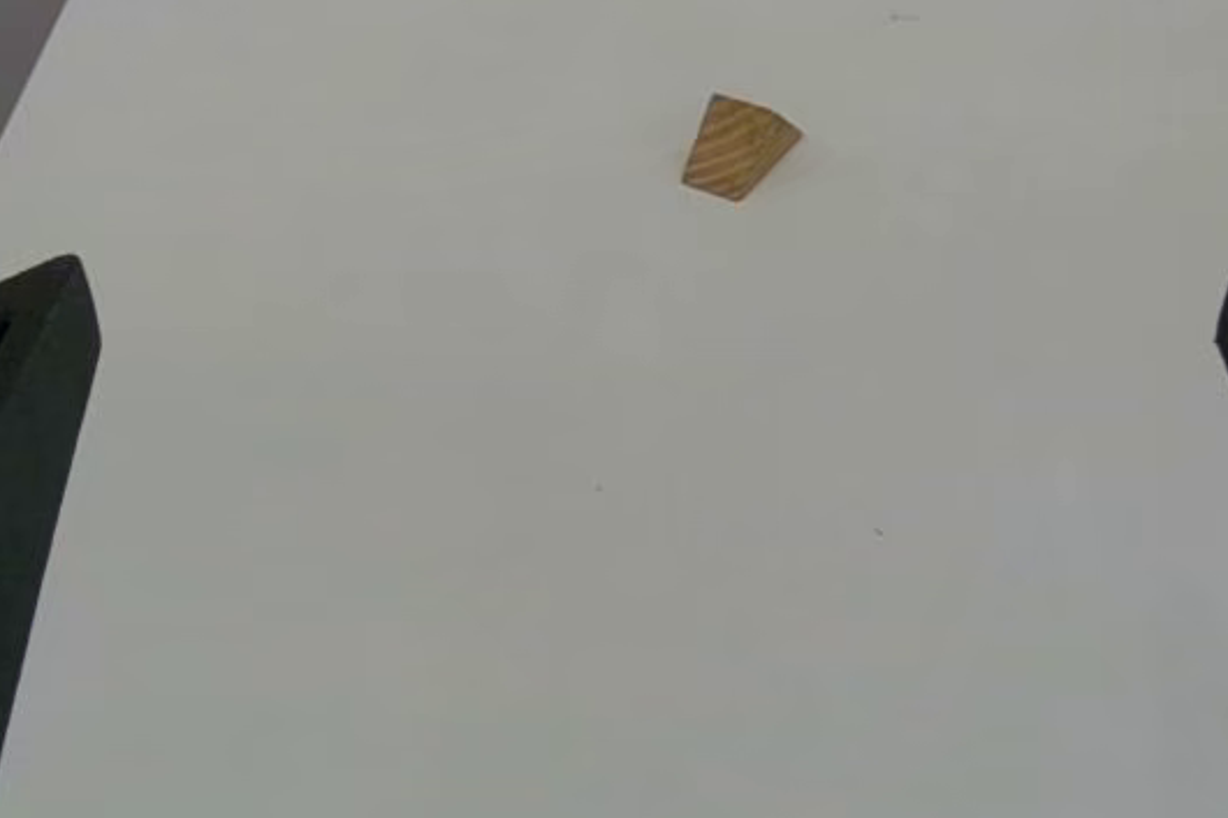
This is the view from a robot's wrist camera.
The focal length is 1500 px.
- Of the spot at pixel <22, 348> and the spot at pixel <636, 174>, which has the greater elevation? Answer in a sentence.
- Of the spot at pixel <22, 348> and the spot at pixel <636, 174>, the spot at pixel <22, 348> is higher.
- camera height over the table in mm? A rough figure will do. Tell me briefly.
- The camera is 322 millimetres above the table.
